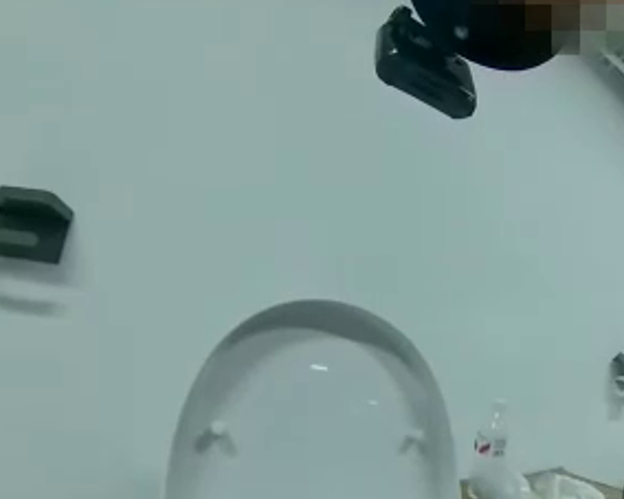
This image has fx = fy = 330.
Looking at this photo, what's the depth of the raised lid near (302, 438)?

About 34.7 cm.

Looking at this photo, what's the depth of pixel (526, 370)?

About 69.6 cm.

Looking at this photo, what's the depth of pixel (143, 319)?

About 57.6 cm.

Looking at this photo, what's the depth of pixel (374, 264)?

About 68.9 cm.

